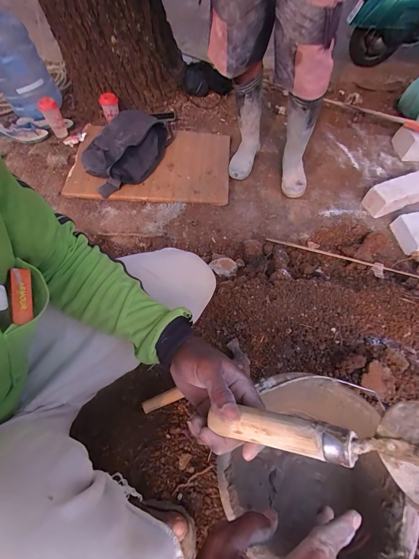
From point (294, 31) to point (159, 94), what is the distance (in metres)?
0.90

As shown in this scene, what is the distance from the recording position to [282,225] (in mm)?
1156

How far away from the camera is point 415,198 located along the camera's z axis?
112.5cm

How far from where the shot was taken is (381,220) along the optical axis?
1.14 meters

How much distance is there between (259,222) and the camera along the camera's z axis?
44.66 inches

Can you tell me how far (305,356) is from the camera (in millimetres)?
687

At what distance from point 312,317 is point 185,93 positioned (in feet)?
4.95

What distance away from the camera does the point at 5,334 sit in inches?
8.99

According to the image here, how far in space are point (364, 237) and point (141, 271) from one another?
0.93 m

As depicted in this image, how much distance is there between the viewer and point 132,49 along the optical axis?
50.56 inches

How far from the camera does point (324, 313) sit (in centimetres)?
75.6

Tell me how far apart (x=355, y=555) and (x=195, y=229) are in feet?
3.25

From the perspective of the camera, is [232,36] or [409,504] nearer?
[409,504]

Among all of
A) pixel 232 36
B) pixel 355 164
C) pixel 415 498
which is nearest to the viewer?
pixel 415 498

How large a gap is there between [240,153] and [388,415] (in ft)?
4.09

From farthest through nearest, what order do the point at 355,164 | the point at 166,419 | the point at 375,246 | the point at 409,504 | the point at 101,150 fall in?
the point at 355,164 > the point at 101,150 > the point at 375,246 > the point at 166,419 > the point at 409,504

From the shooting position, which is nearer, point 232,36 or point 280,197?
point 232,36

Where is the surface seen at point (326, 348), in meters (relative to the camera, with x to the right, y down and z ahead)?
(0.300, 0.176, 0.692)

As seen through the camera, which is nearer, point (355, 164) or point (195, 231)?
point (195, 231)

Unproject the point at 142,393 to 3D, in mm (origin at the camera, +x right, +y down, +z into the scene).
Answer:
(-150, 258, 609)

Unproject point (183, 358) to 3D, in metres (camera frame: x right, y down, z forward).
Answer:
(-0.030, 0.091, 0.308)

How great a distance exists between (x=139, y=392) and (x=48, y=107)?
145.5 cm

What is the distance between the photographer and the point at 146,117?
121.0 cm
